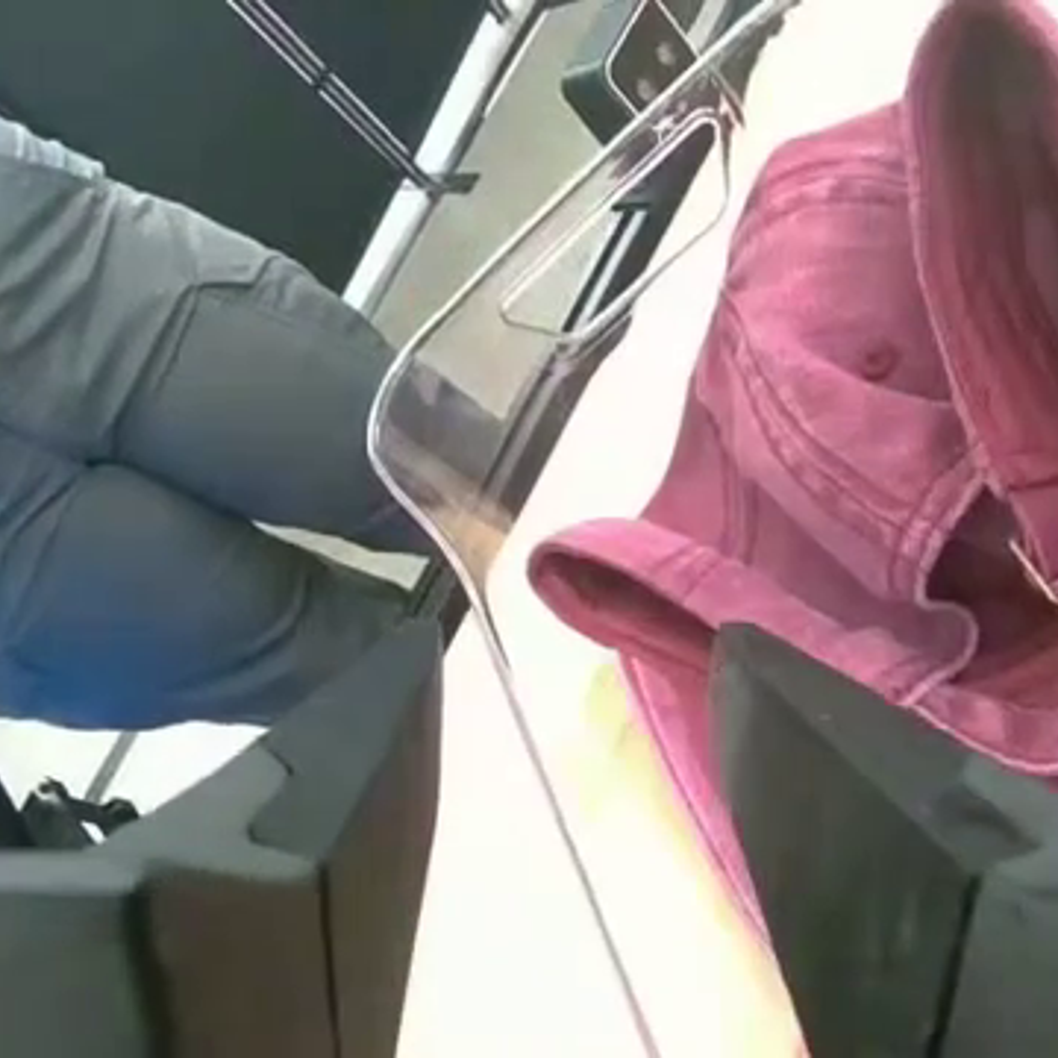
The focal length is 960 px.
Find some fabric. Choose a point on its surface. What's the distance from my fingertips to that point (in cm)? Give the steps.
Where the fingertips would meet: pixel (574, 691), depth ~ 10.9 cm
Fabric: pixel (69, 592), depth ~ 72.3 cm
Ahead = object depth - fingertip depth = 72.3 - 10.9 = 61.4 cm
Right of the fingertips ~ -32.3 cm
Down from the fingertips ~ 3.0 cm
Straight-line distance = sqrt(ahead**2 + right**2 + down**2) = sqrt(61.4**2 + (-32.3)**2 + 3.0**2) = 69.4 cm
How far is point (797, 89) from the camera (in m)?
0.381
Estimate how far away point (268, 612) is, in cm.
81.5
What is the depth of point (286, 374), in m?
0.757
